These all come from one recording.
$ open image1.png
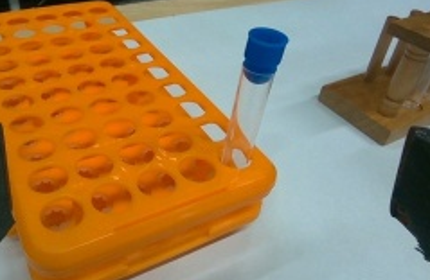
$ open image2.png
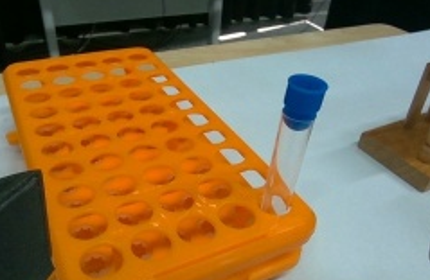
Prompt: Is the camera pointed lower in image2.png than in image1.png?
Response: No.

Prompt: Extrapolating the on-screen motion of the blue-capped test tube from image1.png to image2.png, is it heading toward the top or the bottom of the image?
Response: The bottom.

